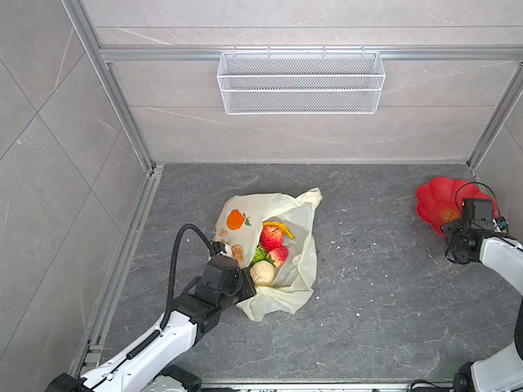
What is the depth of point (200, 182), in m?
1.176
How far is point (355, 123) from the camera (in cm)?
112.8
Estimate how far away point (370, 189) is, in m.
1.159
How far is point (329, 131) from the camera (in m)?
1.154
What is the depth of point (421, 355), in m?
0.824
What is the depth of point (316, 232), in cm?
104.6
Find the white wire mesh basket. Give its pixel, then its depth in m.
(278, 87), 0.954 m
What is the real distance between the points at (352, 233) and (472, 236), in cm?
39.5
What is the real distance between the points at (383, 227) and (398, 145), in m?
0.327
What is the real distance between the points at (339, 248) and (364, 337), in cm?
25.5
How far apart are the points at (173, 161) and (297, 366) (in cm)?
82.6
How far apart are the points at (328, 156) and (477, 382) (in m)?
0.815
